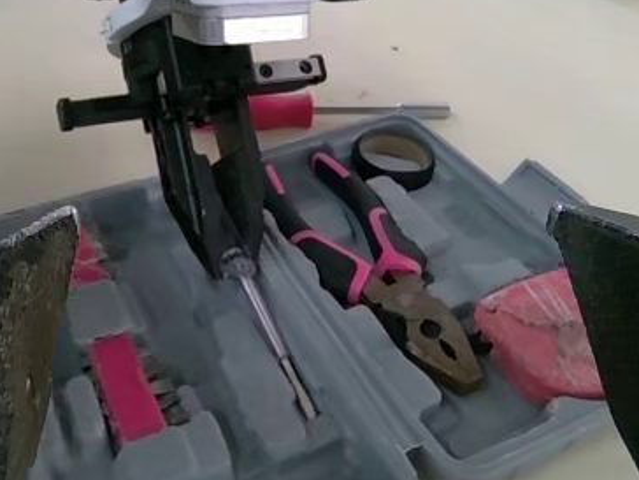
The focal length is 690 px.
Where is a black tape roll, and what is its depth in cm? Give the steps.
Position in the image: (383, 141)
Edges: (353, 146), (435, 168)
Apparent size = √((435 - 353)² + (168 - 146)²) = 85 px
Real size ≈ 4.2 cm
Distance = focal length · real size / apparent size = 690 · 4.2 / 85 = 34.1 cm
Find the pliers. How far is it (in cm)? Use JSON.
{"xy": [418, 319], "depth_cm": 27.2}
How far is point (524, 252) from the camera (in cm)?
30.8
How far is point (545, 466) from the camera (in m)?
0.243
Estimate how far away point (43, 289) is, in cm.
8.6
